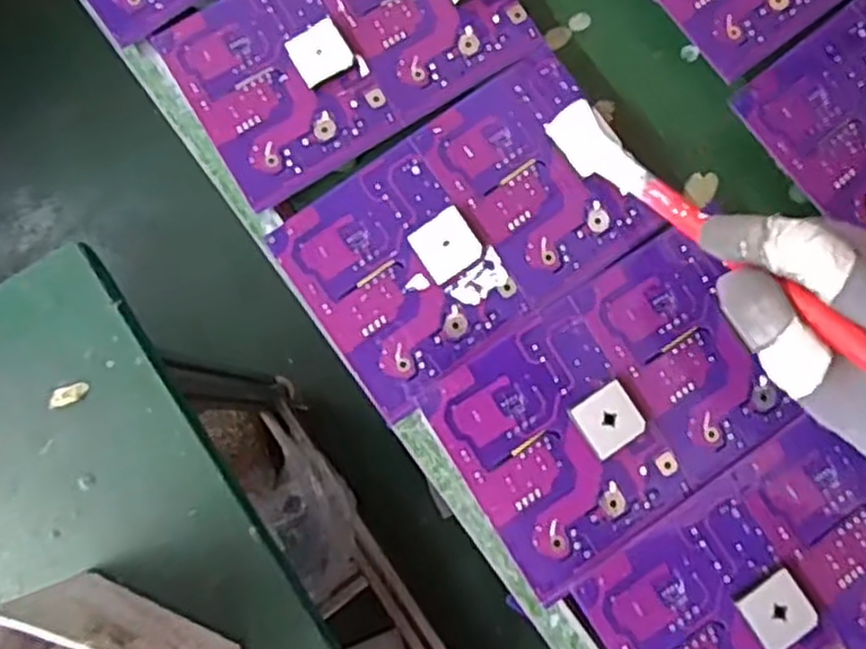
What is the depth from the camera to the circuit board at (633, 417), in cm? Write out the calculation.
Edges: (451, 460), (723, 270)
Actual size parallel to the image plane ≈ 17.5 cm
Size in pixels = sqrt((723 - 451)^2 + (460 - 270)^2) = 332 px
Focal length ≈ 770 px
Distance = focal length * actual size / size in pixels = 770 * 17.5 / 332 = 40.6 cm
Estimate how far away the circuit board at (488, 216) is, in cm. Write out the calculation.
Edges: (297, 293), (583, 92)
Actual size parallel to the image plane ≈ 19.6 cm
Size in pixels = sqrt((583 - 297)^2 + (293 - 92)^2) = 350 px
Distance = focal length * actual size / size in pixels = 770 * 19.6 / 350 = 43.1 cm
